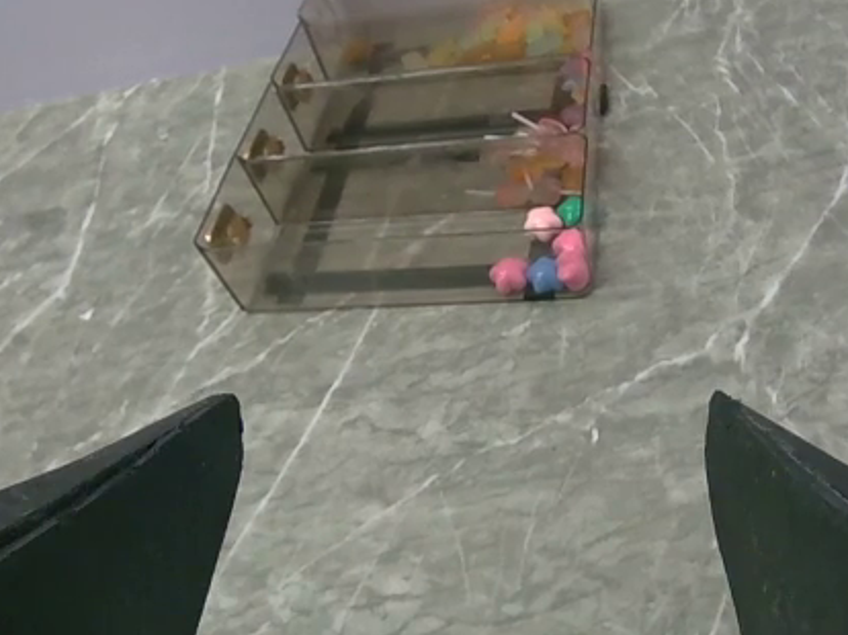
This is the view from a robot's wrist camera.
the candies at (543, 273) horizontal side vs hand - right
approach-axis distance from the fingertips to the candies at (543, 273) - 238 mm
